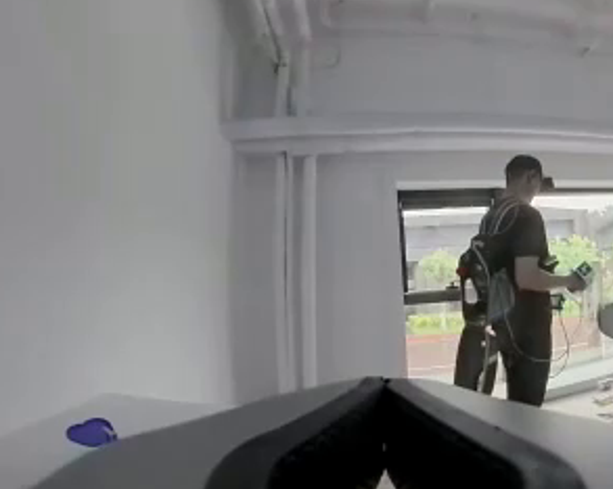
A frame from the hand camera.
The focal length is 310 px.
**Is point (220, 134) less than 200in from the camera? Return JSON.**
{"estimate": true}

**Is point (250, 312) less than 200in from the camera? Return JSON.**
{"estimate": true}

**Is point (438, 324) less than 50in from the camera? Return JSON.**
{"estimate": false}

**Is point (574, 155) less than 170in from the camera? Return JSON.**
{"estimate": true}

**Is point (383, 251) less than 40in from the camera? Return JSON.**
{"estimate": false}

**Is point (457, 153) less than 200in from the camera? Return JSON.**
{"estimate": true}

